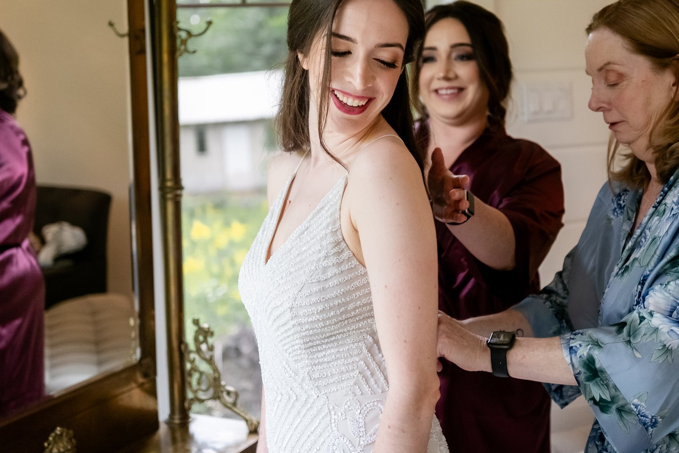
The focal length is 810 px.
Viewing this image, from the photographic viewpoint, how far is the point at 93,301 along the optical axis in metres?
1.82

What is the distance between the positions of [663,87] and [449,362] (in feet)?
2.38

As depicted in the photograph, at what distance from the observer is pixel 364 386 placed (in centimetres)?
118

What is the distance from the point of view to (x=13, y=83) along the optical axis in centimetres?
162

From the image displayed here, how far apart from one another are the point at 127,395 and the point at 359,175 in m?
1.03

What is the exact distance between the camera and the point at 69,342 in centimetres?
177

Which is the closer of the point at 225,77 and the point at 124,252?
the point at 124,252

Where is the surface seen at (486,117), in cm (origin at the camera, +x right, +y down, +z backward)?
(36, -26, -193)

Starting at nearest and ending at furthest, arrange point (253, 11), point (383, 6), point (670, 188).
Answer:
point (383, 6)
point (670, 188)
point (253, 11)

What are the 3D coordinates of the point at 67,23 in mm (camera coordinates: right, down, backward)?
(-560, -419, -1675)

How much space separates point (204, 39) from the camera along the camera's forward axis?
2.55 meters

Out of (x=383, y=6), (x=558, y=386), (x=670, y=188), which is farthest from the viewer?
(x=558, y=386)

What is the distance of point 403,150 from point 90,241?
0.94m

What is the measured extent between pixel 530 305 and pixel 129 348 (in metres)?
0.91

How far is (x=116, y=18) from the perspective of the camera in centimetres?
176

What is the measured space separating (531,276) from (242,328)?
1.21 metres

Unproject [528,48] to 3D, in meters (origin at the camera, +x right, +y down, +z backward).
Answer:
(0.61, -0.57, -2.57)

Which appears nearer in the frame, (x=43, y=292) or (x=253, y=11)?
(x=43, y=292)

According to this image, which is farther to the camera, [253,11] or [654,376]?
[253,11]

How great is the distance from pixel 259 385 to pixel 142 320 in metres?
0.97

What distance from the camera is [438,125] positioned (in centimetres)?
197

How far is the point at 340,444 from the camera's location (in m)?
1.18

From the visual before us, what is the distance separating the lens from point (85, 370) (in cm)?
180
